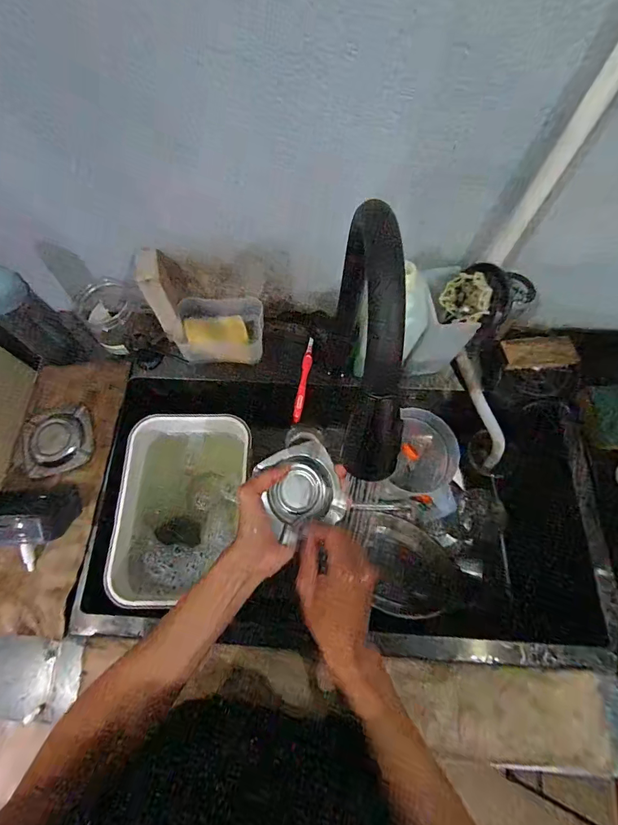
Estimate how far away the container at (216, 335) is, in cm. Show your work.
Opposite edges: (181, 325), (263, 325)
Physical span parallel to the image plane ~ 13.9 cm
Span in pixels = 263 - 181 = 82 px
Focal length ~ 410 px
Distance from the camera = focal length * physical span / span in pixels = 410 * 13.9 / 82 = 69.5 cm
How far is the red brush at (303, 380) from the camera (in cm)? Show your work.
Opposite edges: (311, 338), (295, 424)
Physical span parallel to the image plane ~ 14.8 cm
Span in pixels = sqrt((311 - 295)**2 + (424 - 338)**2) = 87 px
Distance from the camera = focal length * physical span / span in pixels = 410 * 14.8 / 87 = 69.7 cm
